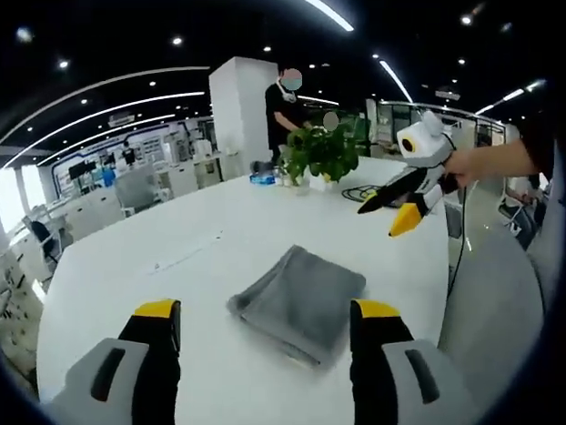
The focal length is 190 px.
The spot at pixel (219,210) appears at a camera distance of 73.8 cm.
In the depth comparison of the spot at pixel (323,133) and the spot at pixel (164,259), the closer one is the spot at pixel (164,259).
The camera is separated from the spot at pixel (227,170) by 368.3 cm.
The photo places the spot at pixel (228,89) at a depth of 296.7 cm.
Depth comparison of the spot at pixel (212,65) and the spot at pixel (299,261): the farther is the spot at pixel (212,65).
